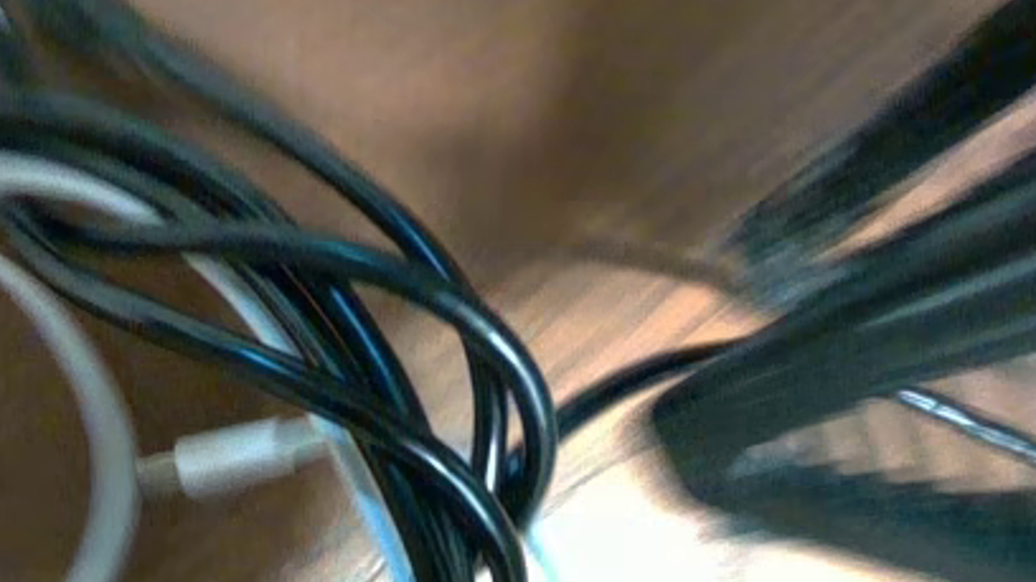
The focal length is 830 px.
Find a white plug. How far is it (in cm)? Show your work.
Pixel: (222, 461)
Edges: (224, 427), (239, 489)
Span in the image = √((239 − 224)² + (489 − 427)²) = 64 px
Real span ≈ 1.1 cm
Depth = focal length × real span ÷ span in the image = 830 × 1.1 ÷ 64 = 14.3 cm
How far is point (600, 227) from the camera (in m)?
0.151
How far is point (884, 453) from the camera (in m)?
0.167
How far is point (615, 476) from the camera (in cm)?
15.4
